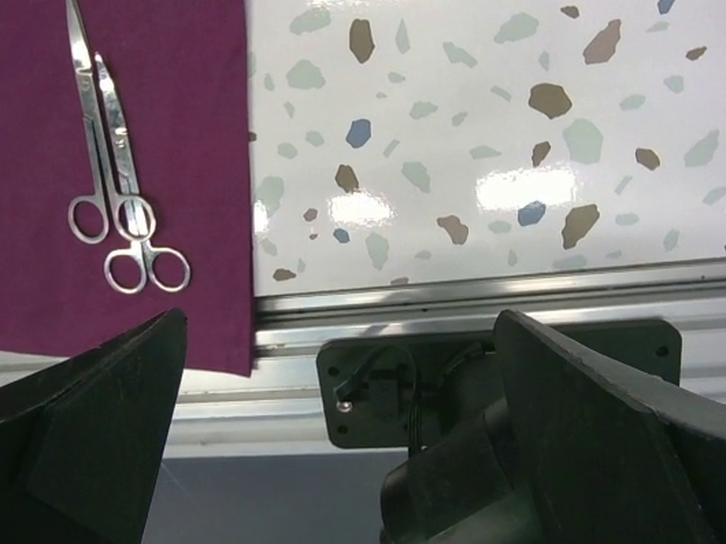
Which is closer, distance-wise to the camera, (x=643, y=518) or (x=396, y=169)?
(x=643, y=518)

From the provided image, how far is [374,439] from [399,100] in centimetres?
19.9

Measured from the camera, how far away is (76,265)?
32.0 centimetres

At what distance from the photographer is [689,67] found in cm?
25.7

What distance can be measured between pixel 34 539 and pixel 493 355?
0.25 m

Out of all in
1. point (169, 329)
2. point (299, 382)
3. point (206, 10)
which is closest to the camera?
point (169, 329)

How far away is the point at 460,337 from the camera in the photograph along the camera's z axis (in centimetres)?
30.9

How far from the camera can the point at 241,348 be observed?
324 millimetres

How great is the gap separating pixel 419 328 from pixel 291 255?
0.279 ft

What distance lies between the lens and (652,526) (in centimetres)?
7.7

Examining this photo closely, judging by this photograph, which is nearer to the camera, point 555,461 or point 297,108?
point 555,461

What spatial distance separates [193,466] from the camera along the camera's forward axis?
0.36 meters

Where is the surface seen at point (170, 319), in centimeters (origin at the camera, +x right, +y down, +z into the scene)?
(-4.9, 1.2, 13.6)

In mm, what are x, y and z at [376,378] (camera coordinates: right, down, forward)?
(7, 63, 319)

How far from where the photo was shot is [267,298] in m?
0.32

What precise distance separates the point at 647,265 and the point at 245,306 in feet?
0.73

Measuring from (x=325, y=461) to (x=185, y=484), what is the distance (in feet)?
0.33

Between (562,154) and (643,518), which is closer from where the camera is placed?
(643,518)

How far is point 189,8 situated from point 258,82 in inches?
1.94

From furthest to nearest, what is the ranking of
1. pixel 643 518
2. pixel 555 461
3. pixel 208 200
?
pixel 208 200 → pixel 555 461 → pixel 643 518

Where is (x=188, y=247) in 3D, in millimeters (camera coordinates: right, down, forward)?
(-101, -14, 309)

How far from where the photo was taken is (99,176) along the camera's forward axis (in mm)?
297

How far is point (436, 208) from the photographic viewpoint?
291 millimetres
